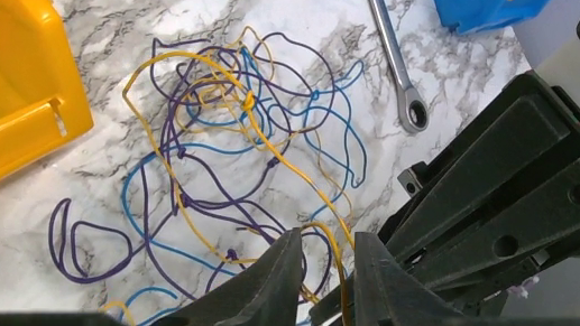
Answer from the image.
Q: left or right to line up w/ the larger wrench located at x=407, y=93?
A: right
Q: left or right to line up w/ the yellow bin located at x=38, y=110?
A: left
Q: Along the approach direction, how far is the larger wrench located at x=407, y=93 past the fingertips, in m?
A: approximately 0.274 m
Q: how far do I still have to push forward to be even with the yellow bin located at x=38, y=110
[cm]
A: approximately 7.3 cm
